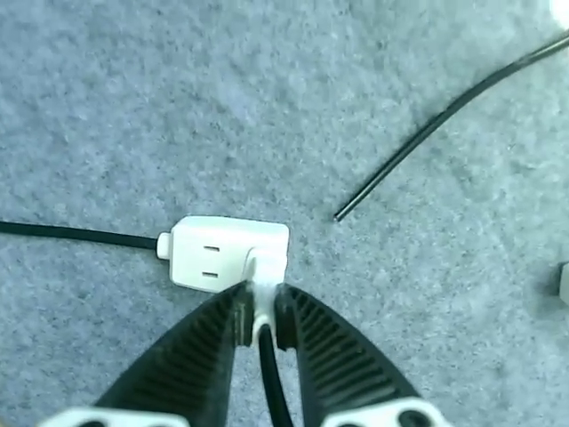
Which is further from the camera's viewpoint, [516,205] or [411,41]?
[516,205]

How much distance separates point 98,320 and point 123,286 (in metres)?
0.02

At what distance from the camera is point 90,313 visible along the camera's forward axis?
0.19 metres

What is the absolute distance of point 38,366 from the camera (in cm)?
19.7

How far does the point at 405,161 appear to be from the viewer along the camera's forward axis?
17.5 cm

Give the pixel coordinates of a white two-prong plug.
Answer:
(260,283)

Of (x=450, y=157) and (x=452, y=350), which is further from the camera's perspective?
(x=452, y=350)

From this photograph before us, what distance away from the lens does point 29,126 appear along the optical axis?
0.17 metres

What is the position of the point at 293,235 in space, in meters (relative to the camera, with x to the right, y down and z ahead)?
(-0.001, 0.010, 0.182)

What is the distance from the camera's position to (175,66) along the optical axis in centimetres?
16.2

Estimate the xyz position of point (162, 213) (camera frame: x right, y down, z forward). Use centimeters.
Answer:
(-5.9, 0.0, 17.8)

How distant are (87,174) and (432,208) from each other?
0.15 meters

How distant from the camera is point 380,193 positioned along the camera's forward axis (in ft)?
0.58

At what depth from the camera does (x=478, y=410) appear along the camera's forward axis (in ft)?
0.69

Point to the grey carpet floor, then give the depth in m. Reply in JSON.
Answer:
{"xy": [134, 107], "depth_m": 0.166}

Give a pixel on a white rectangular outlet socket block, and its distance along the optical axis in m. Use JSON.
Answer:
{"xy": [222, 253], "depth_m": 0.157}

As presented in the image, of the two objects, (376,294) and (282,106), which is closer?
(282,106)

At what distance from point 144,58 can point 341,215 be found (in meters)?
0.10

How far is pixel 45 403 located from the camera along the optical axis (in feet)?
0.66
